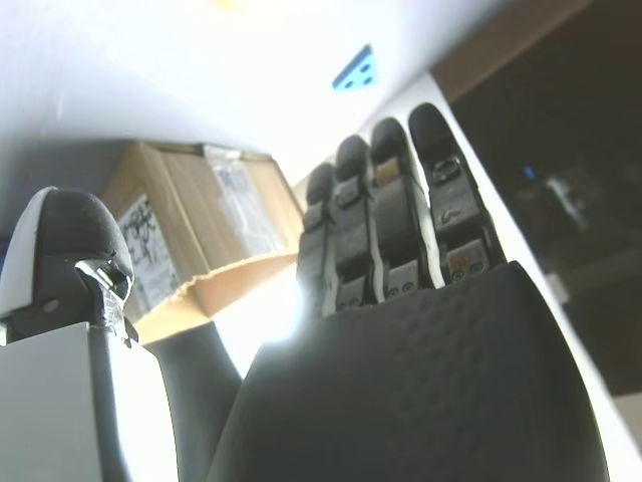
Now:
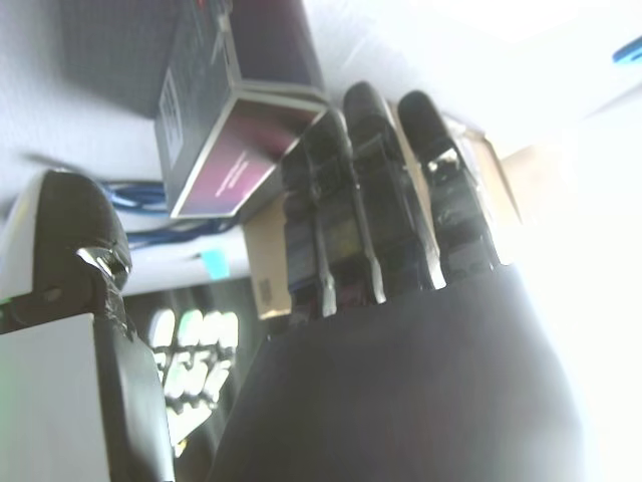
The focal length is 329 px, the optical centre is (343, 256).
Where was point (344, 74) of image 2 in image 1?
[65, 124]
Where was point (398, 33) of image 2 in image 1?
[94, 90]
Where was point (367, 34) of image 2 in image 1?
[61, 94]
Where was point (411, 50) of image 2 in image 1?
[120, 100]
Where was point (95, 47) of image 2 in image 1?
out of view
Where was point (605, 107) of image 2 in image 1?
[368, 124]
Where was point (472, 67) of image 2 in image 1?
[199, 107]
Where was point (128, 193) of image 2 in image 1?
out of view
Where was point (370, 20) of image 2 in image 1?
[55, 84]
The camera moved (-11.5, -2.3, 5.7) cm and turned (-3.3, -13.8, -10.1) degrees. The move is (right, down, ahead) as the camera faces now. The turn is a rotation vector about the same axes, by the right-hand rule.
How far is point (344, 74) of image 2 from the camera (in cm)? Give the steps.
Same point in image 1: (65, 124)
Lens distortion: small
Corrected for the turn = (65, 124) rotated by (3.3, 13.8, 10.1) degrees = (198, 87)
Disparity in x = 198 - 344 = -146 px
Pixels from centre = 198 - 343 = -145 px
Depth = (focal length * move right - pixels from centre * move ahead) / disparity = (329 * (-11.5) - (-145) * 5.7) / (-146) = (-3783.5 - (-826.5)) / (-146) = -2957 / (-146) = 20.3 cm
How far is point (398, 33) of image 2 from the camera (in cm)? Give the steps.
Same point in image 1: (94, 90)
Lens distortion: small
Corrected for the turn = (94, 90) rotated by (3.3, 13.8, 10.1) degrees = (225, 57)
Disparity in x = 225 - 398 = -173 px
Pixels from centre = 225 - 343 = -118 px
Depth = (focal length * move right - pixels from centre * move ahead) / disparity = (329 * (-11.5) - (-118) * 5.7) / (-173) = (-3783.5 - (-672.6)) / (-173) = -3110.9 / (-173) = 18.0 cm
